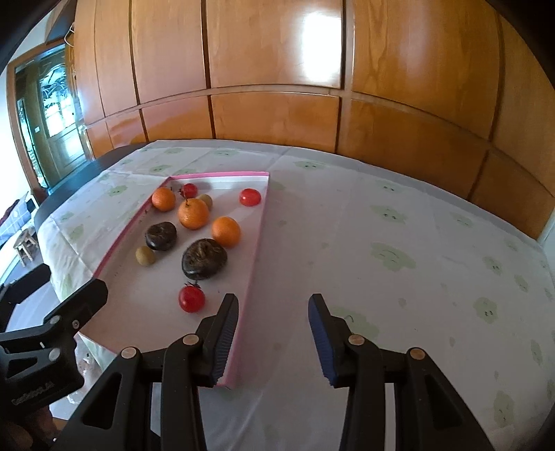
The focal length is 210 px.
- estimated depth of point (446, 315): 0.177m
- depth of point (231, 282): 0.212m
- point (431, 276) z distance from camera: 0.218m
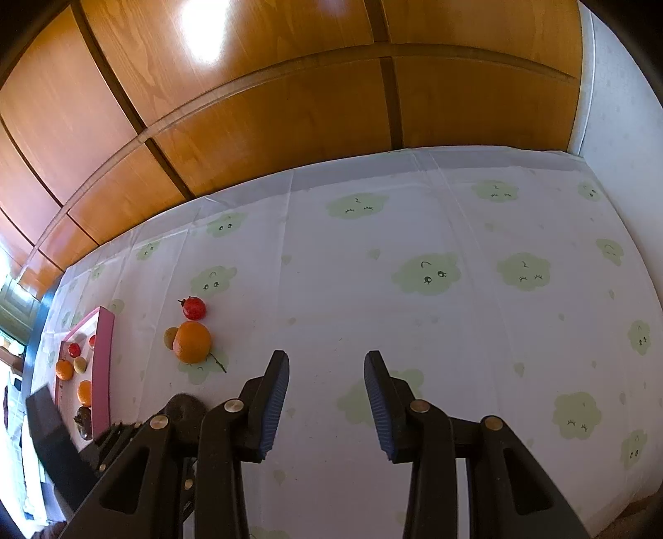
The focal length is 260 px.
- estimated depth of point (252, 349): 0.220m
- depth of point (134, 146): 0.294m
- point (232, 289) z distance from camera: 0.261m
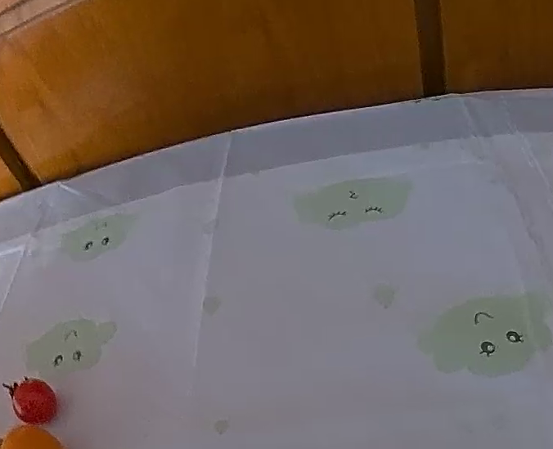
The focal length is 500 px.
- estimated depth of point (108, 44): 0.369m
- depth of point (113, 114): 0.411m
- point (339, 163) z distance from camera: 0.330m
